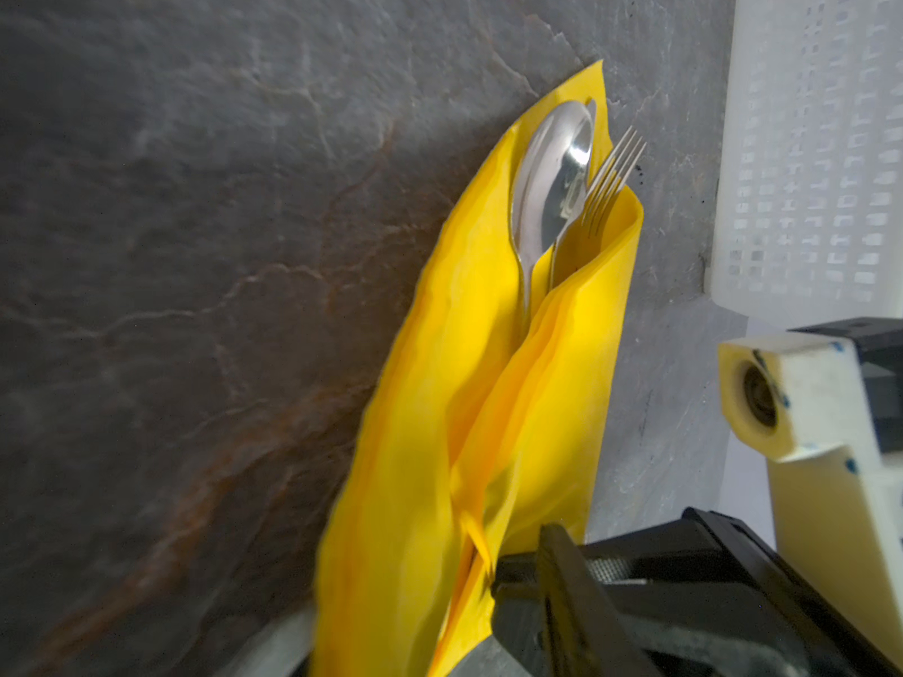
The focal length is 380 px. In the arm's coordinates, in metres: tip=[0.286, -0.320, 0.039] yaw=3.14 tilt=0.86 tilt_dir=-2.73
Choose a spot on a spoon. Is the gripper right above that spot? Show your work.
Spoon: at (552, 177)
Going straight down, the gripper lands at: (441, 537)
Error right in the picture ≈ 0.042 m
Error up in the picture ≈ 0.089 m
Picture right, in the arm's axes = (cos(yaw), sin(yaw)) = (cos(3.14), sin(3.14)) = (-1.000, 0.002)
Picture up, in the arm's axes = (-sin(yaw), cos(yaw)) = (-0.002, -1.000)
Move = error right × picture right + error up × picture up = 0.042 × (-1.000, 0.002) + 0.089 × (-0.002, -1.000) = (-0.042, -0.089) m
Goal = tip + move = (0.286, -0.320) + (-0.042, -0.089) = (0.244, -0.409) m
Length of the move = √((-0.042)² + (-0.089)²) = 0.098 m
Lined up (within 0.02 m)? 0.098 ≥ 0.02, so no
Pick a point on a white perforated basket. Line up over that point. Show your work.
White perforated basket: at (841, 80)
Going straight down, the gripper lands at: (441, 537)
Error right in the picture ≈ 0.264 m
Error up in the picture ≈ 0.166 m
Picture right, in the arm's axes = (cos(yaw), sin(yaw)) = (cos(3.14), sin(3.14)) = (-1.000, 0.002)
Picture up, in the arm's axes = (-sin(yaw), cos(yaw)) = (-0.002, -1.000)
Move = error right × picture right + error up × picture up = 0.264 × (-1.000, 0.002) + 0.166 × (-0.002, -1.000) = (-0.264, -0.165) m
Goal = tip + move = (0.286, -0.320) + (-0.264, -0.165) = (0.022, -0.485) m
Length of the move = √((-0.264)² + (-0.165)²) = 0.311 m
Lined up before the move (within 0.02 m)? 0.311 ≥ 0.02, so no
